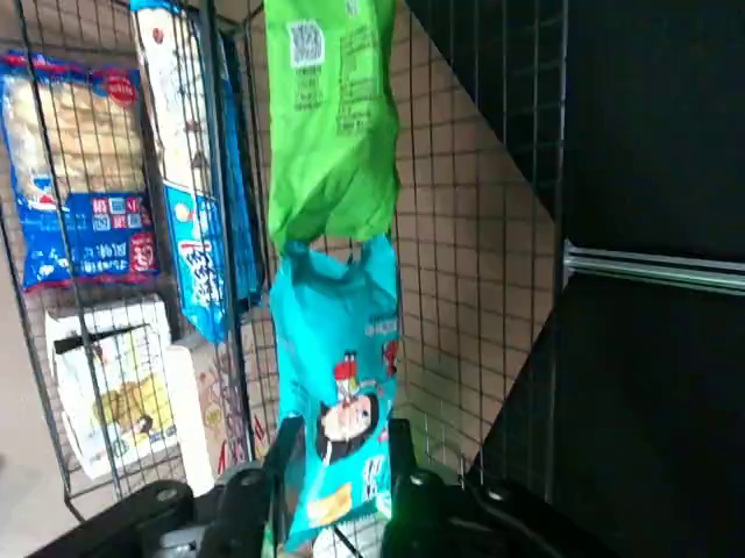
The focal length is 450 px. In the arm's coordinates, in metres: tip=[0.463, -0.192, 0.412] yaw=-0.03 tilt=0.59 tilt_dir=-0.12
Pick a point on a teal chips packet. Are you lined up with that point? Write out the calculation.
Teal chips packet: pixel (338, 384)
Going straight down, the gripper lands at: (327, 420)
Error right in the picture ≈ 0.004 m
Error up in the picture ≈ 0.014 m
Picture right, in the arm's axes = (cos(yaw), sin(yaw)) = (cos(-0.03), sin(-0.03)) = (1.000, -0.030)
Picture up, in the arm's axes = (-sin(yaw), cos(yaw)) = (0.030, 1.000)
Move = error right × picture right + error up × picture up = 0.004 × (1.000, -0.030) + 0.014 × (0.030, 1.000) = (0.004, 0.014) m
Goal = tip + move = (0.463, -0.192) + (0.004, 0.014) = (0.467, -0.178) m
Distance to move = √(0.004² + 0.014²) = 0.015 m
Lined up (within 0.02 m)? 0.015 < 0.02, so yes
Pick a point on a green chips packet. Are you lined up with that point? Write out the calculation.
Green chips packet: pixel (333, 116)
Going straight down, the gripper lands at: (327, 420)
Error right in the picture ≈ 0.009 m
Error up in the picture ≈ 0.111 m
Picture right, in the arm's axes = (cos(yaw), sin(yaw)) = (cos(-0.03), sin(-0.03)) = (1.000, -0.030)
Picture up, in the arm's axes = (-sin(yaw), cos(yaw)) = (0.030, 1.000)
Move = error right × picture right + error up × picture up = 0.009 × (1.000, -0.030) + 0.111 × (0.030, 1.000) = (0.012, 0.111) m
Goal = tip + move = (0.463, -0.192) + (0.012, 0.111) = (0.475, -0.081) m
Distance to move = √(0.012² + 0.111²) = 0.112 m
Lined up (within 0.02 m)? 0.112 ≥ 0.02, so no
